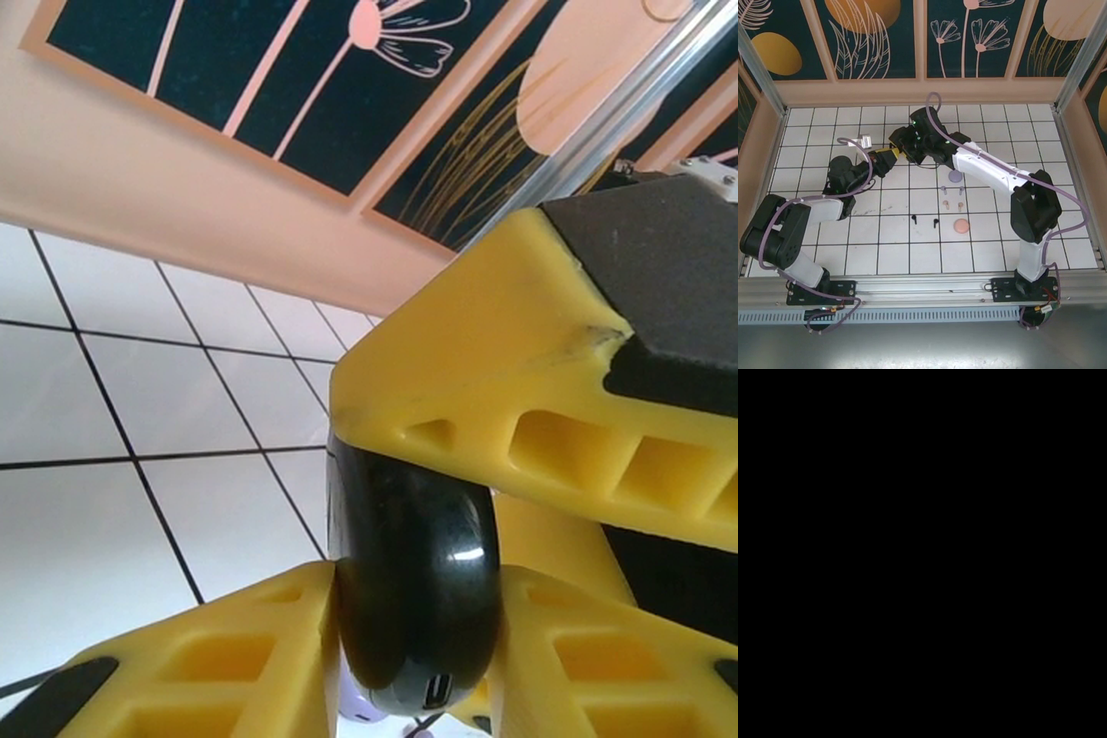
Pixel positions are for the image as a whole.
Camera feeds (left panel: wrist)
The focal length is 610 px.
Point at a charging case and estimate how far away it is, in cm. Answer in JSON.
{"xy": [417, 601], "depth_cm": 7.4}
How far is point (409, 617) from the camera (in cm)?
7.4
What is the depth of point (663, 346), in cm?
6.0
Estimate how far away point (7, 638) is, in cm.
23.3
